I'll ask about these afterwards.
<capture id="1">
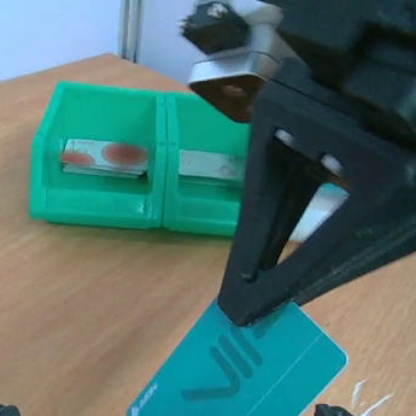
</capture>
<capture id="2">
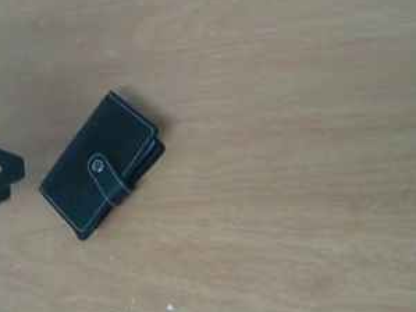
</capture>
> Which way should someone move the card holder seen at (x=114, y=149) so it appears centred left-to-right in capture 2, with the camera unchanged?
right
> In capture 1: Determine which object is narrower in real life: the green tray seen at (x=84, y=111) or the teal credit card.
the teal credit card
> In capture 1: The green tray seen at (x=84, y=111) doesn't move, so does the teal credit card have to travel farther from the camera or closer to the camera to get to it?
farther
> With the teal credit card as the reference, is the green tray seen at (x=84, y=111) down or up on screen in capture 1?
up
